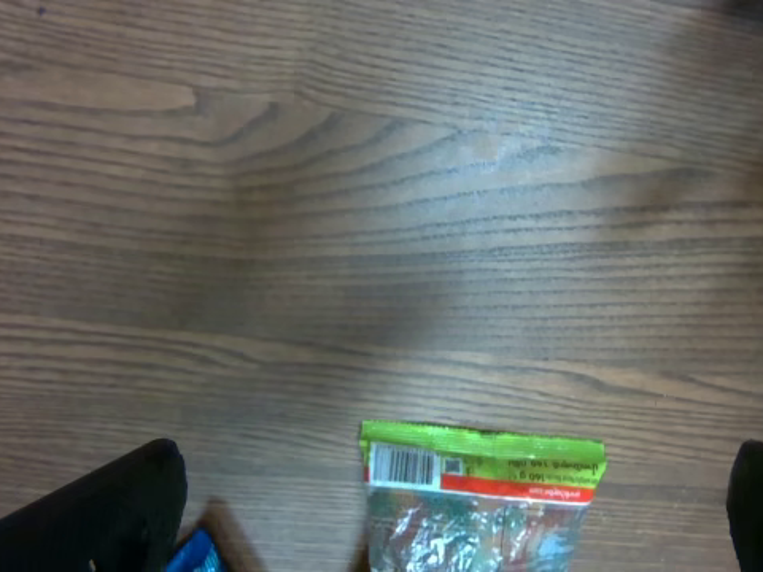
Operator: State the distance between the gripper fingertips and the barcode at (x=402, y=467). [cm] Return JSON.
Robot: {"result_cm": 21.3}
Operator: State the distance between the gripper fingertips and the packet at (x=480, y=493). [cm] Return JSON.
Robot: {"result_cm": 22.7}
